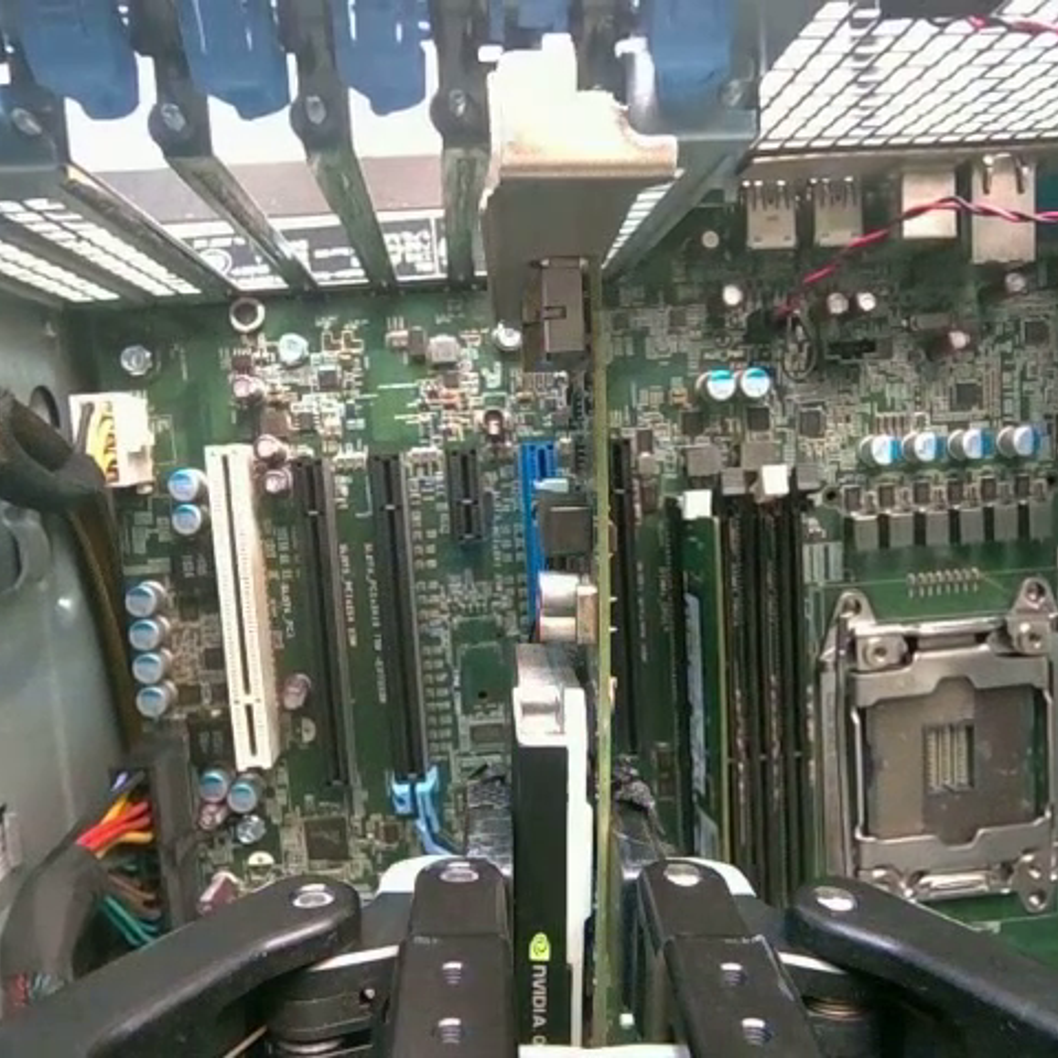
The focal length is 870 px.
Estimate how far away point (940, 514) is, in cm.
24.0
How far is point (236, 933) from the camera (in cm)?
9.0
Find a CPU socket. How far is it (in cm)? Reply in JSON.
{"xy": [944, 761], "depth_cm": 25.4}
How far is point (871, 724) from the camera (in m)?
0.250
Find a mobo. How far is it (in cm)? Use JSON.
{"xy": [362, 441], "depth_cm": 23.7}
